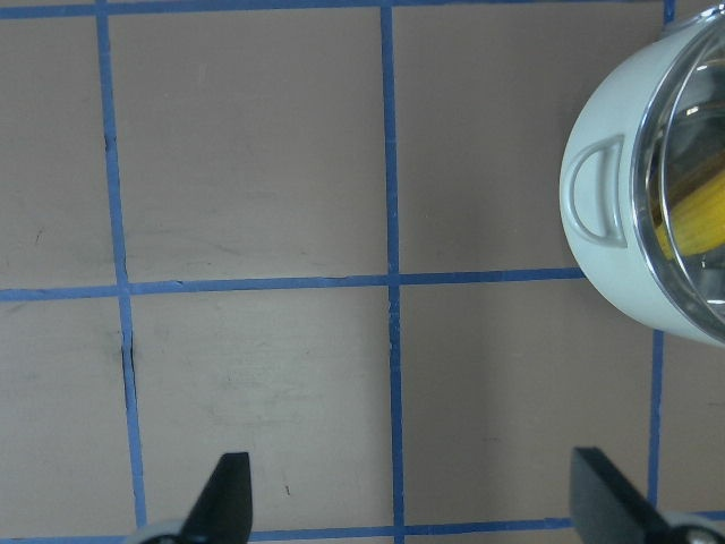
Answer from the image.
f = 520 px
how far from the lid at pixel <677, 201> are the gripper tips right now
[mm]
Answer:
351 mm.
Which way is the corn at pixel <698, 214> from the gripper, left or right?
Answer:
Right.
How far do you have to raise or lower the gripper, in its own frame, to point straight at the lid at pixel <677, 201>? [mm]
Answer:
Up 87 mm.
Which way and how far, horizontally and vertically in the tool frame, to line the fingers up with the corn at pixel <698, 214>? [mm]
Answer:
Right 232 mm; up 77 mm.
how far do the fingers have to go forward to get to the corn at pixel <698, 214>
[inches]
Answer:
9.1 in.
